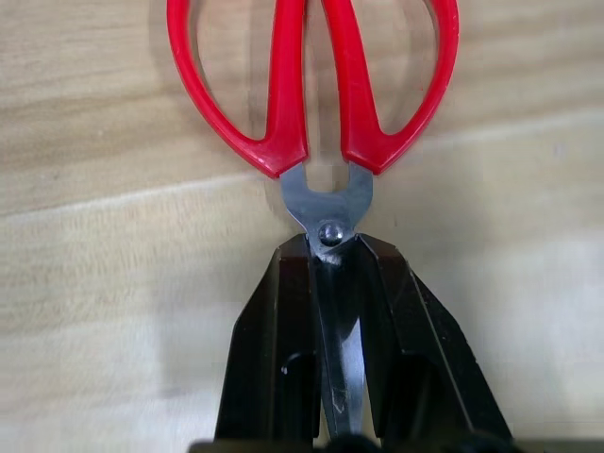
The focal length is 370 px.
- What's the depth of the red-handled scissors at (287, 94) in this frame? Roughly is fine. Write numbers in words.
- Ten centimetres
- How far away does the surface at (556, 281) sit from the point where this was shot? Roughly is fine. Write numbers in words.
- Eleven centimetres
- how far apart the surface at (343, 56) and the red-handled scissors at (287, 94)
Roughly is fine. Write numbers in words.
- Two centimetres
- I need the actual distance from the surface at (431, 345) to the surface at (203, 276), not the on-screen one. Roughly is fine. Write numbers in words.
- Six centimetres
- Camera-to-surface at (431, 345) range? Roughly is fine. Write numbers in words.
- Six centimetres
